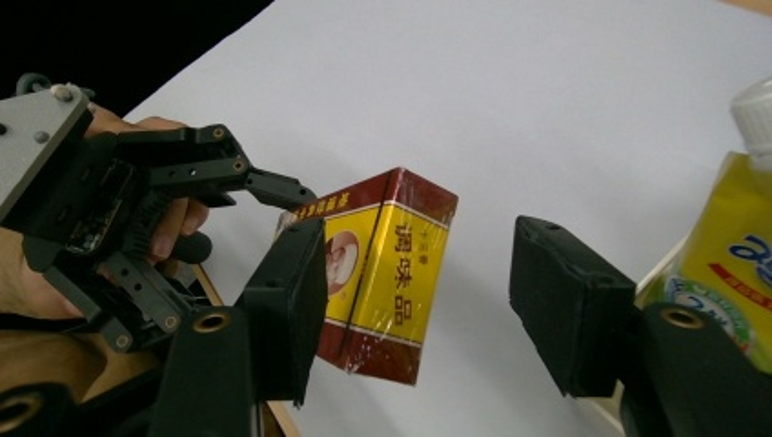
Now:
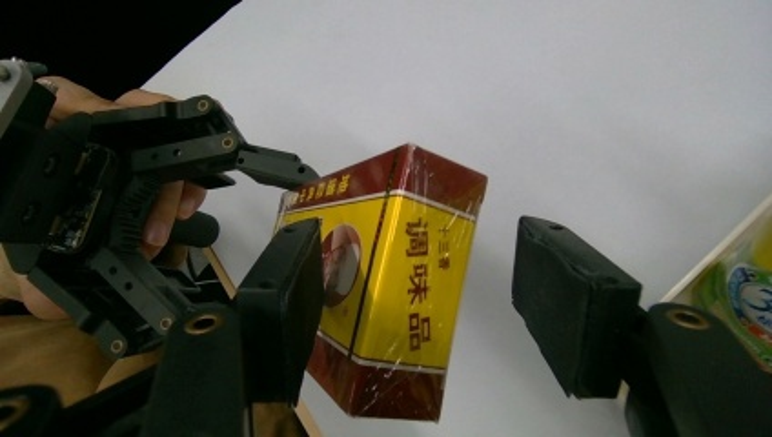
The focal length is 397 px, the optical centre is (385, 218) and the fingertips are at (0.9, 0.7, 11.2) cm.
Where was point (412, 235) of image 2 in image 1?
[400, 235]
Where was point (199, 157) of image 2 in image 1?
[212, 176]
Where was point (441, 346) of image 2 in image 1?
[419, 324]
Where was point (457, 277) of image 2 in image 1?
[433, 271]
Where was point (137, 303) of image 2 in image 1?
[145, 302]
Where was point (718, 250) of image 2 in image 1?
[662, 263]
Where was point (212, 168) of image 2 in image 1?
[221, 187]
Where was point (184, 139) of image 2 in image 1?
[199, 160]
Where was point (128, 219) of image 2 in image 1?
[140, 228]
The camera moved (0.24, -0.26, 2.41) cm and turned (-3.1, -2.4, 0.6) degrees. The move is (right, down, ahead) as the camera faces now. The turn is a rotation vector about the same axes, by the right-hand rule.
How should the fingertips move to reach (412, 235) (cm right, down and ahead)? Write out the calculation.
Match in image 1: (400, 235)
Lens distortion: small, but the parallax is too slight for a reliable depth
Depth by eye ≈ 10.5 cm
Right of the camera = (x − centre x) × depth / focal length = (412 − 385) × 10.5 / 397 = 0.7 cm
Down from the camera = (y − centre y) × depth / focal length = (235 − 218) × 10.5 / 397 = 0.4 cm
From the fingertips = (right, down, depth) − fingertips = (0.7, 0.4, 10.5) − (0.9, 0.7, 11.2) = (-0.2, -0.3, -0.7) cm
Between the fingers? yes
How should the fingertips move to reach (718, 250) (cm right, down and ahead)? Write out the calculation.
Match in image 1: (662, 263)
Lens distortion: small
Corrected for the turn = (662, 263) rotated by (3.1, 2.4, -0.6) degrees = (686, 239)
Shift in x = 686 − 718 = -32 px
Pixels from centre = 686 − 385 = 301 px
Depth = (focal length × move right − pixels from centre × move ahead) / shift = (397 × 0.24 − 301 × 2.41) / (-32) = (95.28 − 725.41) / (-32) = -630.13 / (-32) = 19.7 cm
Right of the camera ≈ 16.7 cm
Down from the camera ≈ 1.6 cm
From the fingertips = (right, down, depth) − fingertips = (16.7, 1.6, 19.7) − (0.9, 0.7, 11.2) = (15.8, 0.9, 8.5) cm
Between the fingers? no
